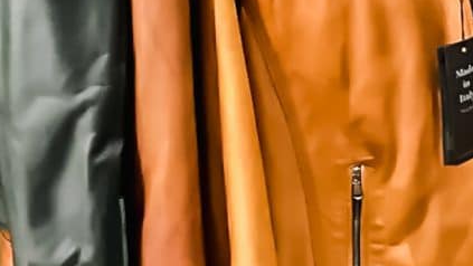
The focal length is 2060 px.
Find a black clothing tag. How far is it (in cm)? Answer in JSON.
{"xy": [464, 100], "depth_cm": 185.8}
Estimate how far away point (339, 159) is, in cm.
190.4
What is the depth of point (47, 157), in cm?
180.8
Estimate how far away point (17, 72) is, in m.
1.796
